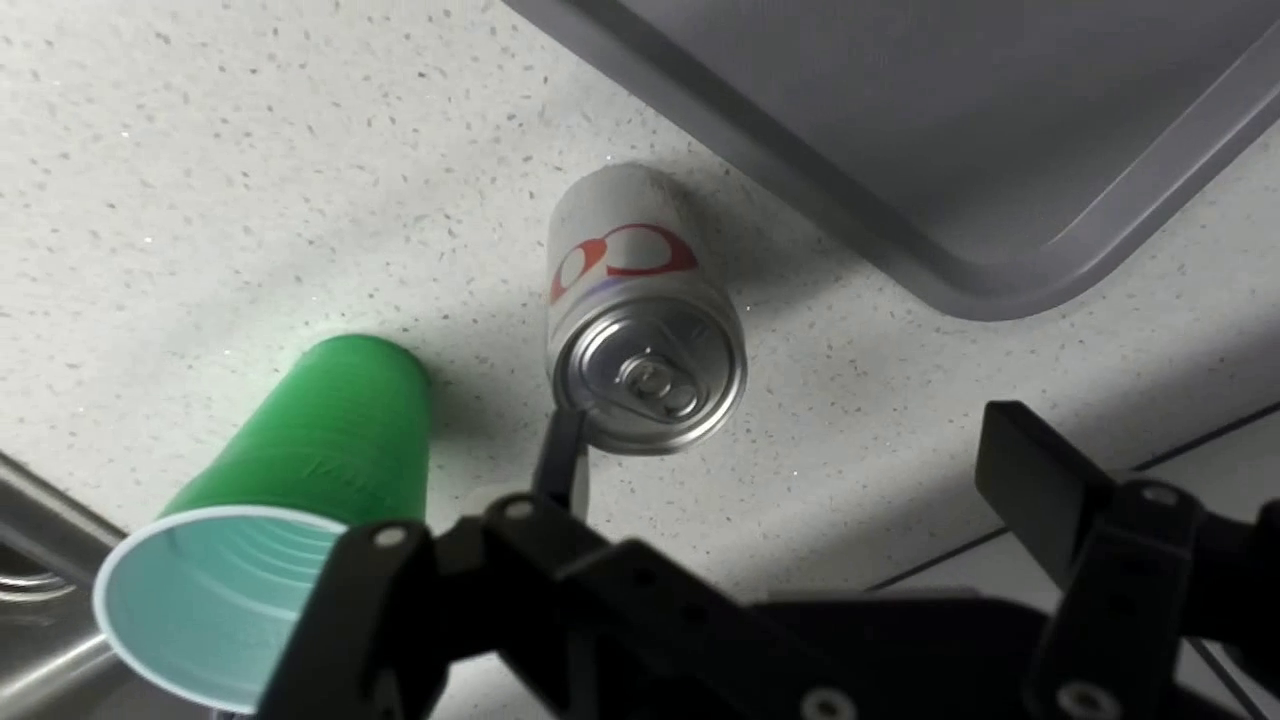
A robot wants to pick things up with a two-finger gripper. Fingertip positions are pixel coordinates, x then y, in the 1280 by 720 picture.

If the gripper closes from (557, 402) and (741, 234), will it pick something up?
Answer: Yes

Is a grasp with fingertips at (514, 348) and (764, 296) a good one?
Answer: Yes

